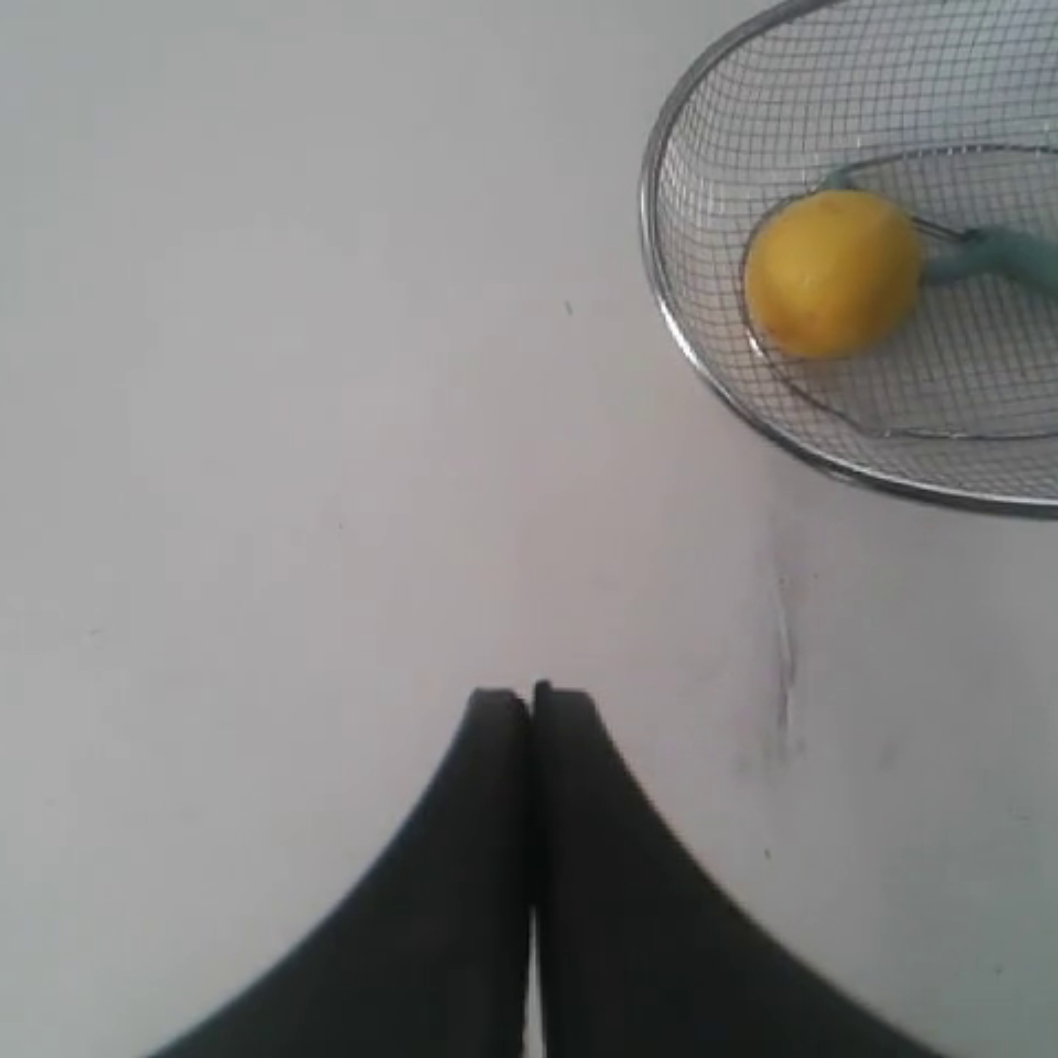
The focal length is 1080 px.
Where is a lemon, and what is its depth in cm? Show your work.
Pixel: (834, 263)
Edge pixels: (746, 274), (920, 274)
Apparent span = 920 - 746 = 174 px
Real span ≈ 5.7 cm
Distance from the camera = focal length × real span / apparent span = 1080 × 5.7 / 174 = 35.4 cm
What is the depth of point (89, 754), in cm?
35.1
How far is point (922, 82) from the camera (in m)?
0.436
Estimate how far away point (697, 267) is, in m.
0.423
